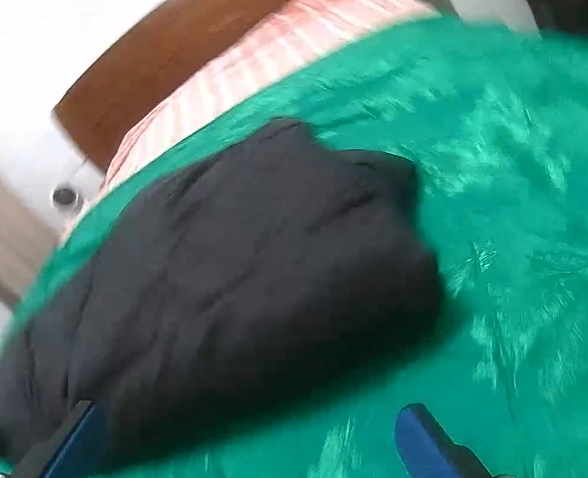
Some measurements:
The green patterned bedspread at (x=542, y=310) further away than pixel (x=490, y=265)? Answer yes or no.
No
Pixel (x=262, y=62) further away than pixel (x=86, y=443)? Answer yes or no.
Yes
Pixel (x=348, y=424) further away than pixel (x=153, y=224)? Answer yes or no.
No
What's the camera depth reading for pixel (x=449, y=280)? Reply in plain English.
Relative to the camera, pixel (x=449, y=280) sits at a depth of 0.200 m.
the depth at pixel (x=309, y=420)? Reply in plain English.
From the lens, pixel (x=309, y=420) is about 0.182 m away.
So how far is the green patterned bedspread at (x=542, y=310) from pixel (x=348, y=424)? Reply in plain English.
The segment joining the green patterned bedspread at (x=542, y=310) and pixel (x=348, y=424) has a length of 0.116 m.
